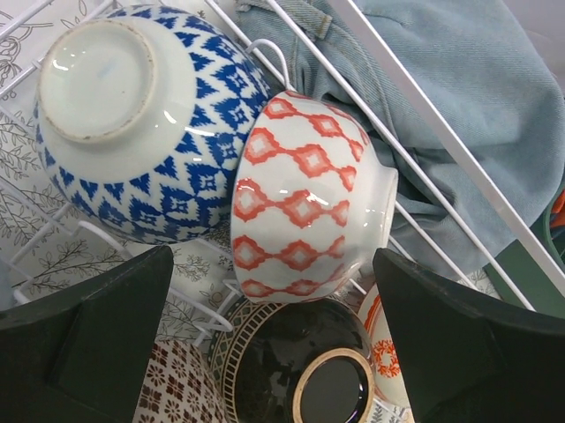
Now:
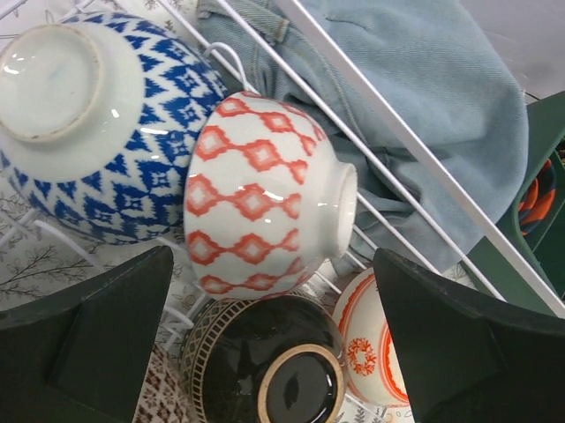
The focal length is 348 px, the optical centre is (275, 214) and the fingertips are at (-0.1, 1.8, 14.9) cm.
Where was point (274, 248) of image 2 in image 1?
[320, 255]
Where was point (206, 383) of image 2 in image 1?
[238, 383]
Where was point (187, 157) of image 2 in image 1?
[235, 160]
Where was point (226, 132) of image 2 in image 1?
[275, 135]
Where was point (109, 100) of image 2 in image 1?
[163, 102]
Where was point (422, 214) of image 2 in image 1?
[455, 218]
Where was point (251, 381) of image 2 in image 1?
[286, 383]
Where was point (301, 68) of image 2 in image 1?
[343, 66]
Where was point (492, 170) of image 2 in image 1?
[525, 175]
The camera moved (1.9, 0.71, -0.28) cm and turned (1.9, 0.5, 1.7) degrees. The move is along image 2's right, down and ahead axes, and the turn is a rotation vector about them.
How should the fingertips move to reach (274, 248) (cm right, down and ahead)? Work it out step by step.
Match in image 1: (320, 255)
Lens distortion: small
Without the rotation = (320, 255) rotated by (-1.9, -0.5, -1.7) degrees = (318, 265)
Shift in x = 318 - 274 = 44 px
Pixels from centre = 318 - 275 = 43 px
Depth = (focal length * move right - pixels from centre * move ahead) / shift = (348 * 1.9 - 43 * (-0.28)) / 44 = (661.2 - (-12.04)) / 44 = 673.24 / 44 = 15.3 cm
Right of the camera = (x - centre x) * depth / focal length = (274 - 275) * 15.3 / 348 = 0.0 cm
Down from the camera = (y - centre y) * depth / focal length = (248 - 214) * 15.3 / 348 = 1.5 cm
From the fingertips = (right, down, depth) - fingertips = (0.0, 1.5, 15.3) - (-0.1, 1.8, 14.9) = (0.1, -0.3, 0.4) cm
Between the fingers? yes
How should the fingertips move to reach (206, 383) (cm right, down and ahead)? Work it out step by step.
Match in image 1: (238, 383)
Lens distortion: small
Without the rotation = (238, 383) rotated by (-1.9, -0.5, -1.7) degrees = (240, 399)
Shift in x = 240 - 206 = 34 px
Pixels from centre = 240 - 275 = -35 px
Depth = (focal length * move right - pixels from centre * move ahead) / shift = (348 * 1.9 - (-35) * (-0.28)) / 34 = (661.2 - 9.8) / 34 = 651.4 / 34 = 19.2 cm
Right of the camera ≈ -3.9 cm
Down from the camera ≈ 9.4 cm
From the fingertips = (right, down, depth) - fingertips = (-3.9, 9.4, 19.2) - (-0.1, 1.8, 14.9) = (-3.8, 7.6, 4.3) cm
Between the fingers? no
